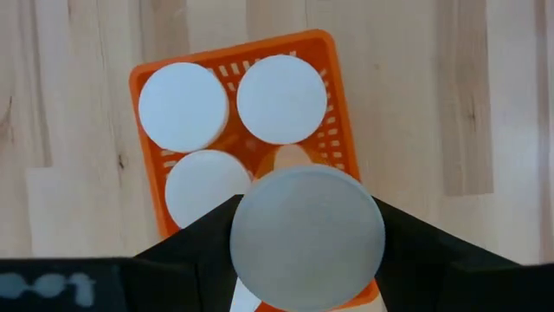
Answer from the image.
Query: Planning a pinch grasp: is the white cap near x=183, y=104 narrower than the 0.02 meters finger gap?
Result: no
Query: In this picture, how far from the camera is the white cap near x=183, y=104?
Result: 0.140 meters
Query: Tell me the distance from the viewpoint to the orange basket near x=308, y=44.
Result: 0.151 meters
